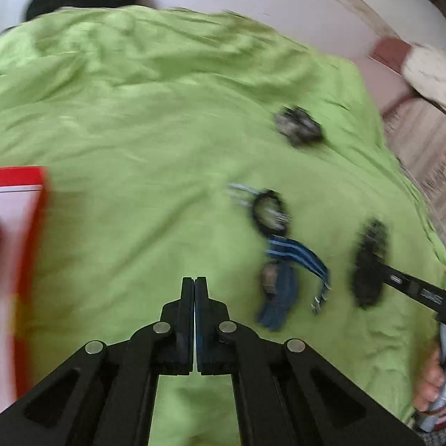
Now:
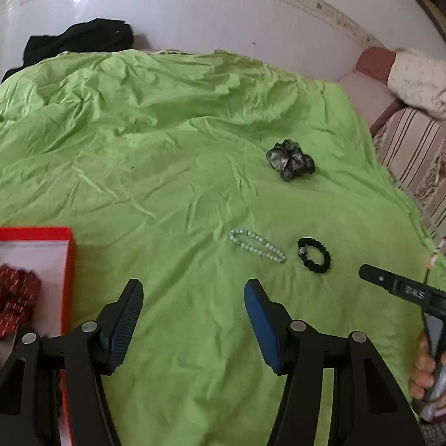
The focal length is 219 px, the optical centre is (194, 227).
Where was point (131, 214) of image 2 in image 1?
[116, 160]
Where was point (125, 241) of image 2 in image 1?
[105, 188]
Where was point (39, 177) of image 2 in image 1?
[23, 125]
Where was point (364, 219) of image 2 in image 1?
[372, 199]
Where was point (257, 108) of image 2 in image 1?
[266, 72]
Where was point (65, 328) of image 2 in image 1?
[21, 285]
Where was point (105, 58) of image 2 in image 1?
[107, 12]
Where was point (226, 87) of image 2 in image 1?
[234, 47]
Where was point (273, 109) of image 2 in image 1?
[283, 75]
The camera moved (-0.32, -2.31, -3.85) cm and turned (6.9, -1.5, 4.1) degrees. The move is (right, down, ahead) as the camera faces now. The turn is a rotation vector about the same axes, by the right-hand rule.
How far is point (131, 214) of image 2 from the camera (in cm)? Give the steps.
Same point in image 1: (116, 160)
Lens distortion: too large to triangulate
Depth ≈ 26.4 cm
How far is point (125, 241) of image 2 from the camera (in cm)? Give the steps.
Same point in image 1: (105, 188)
Lens distortion: too large to triangulate
Depth ≈ 23.7 cm
